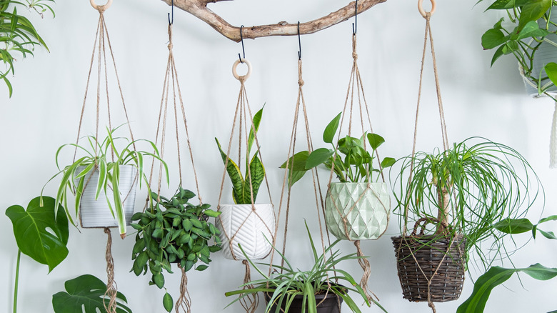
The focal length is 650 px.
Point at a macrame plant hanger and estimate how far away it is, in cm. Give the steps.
Location: (292, 169)
Opposite edges: (281, 311), (298, 21)
Size in pixels = √((298 - 281)² + (311 - 21)²) = 290 px
True size ≈ 68.0 cm
Depth = focal length × true size / size in pixels = 650 × 68.0 / 290 = 152.4 cm
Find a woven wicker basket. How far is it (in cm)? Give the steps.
Location: (429, 266)
Opposite edges: (393, 244), (463, 283)
Size in pixels = √((463 - 393)² + (283 - 244)²) = 80 px
True size ≈ 16.7 cm
Depth = focal length × true size / size in pixels = 650 × 16.7 / 80 = 135.7 cm
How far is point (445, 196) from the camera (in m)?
1.380
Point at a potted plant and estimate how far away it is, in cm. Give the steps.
Location: (456, 213)
Opposite edges: (403, 296), (502, 144)
Size in pixels = √((502 - 403)² + (296 - 144)²) = 181 px
True size ≈ 38.3 cm
Depth = focal length × true size / size in pixels = 650 × 38.3 / 181 = 137.5 cm
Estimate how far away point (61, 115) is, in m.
1.563
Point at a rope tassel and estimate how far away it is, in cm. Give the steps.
Location: (365, 273)
Opposite edges: (357, 240), (371, 301)
Size in pixels = √((371 - 357)² + (301 - 240)²) = 63 px
True size ≈ 13.5 cm
Depth = focal length × true size / size in pixels = 650 × 13.5 / 63 = 139.3 cm
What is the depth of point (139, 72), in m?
1.568
